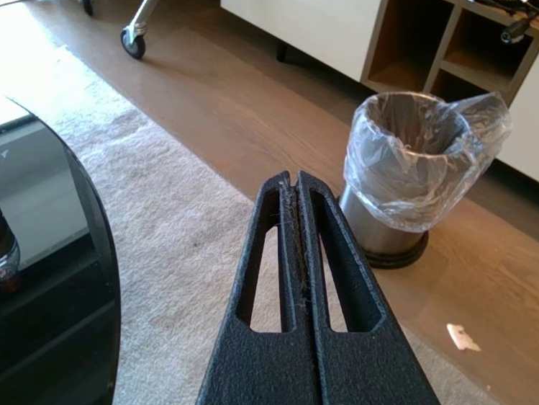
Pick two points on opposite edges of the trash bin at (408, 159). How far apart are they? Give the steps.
True size: about 23.2 cm
Endpoints: (353, 118), (460, 198)
Size in pixels = sqrt((460 - 353)^2 + (198 - 118)^2) = 134 px
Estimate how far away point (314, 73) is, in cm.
153.1
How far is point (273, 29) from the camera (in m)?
1.451
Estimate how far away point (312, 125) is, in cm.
134.1
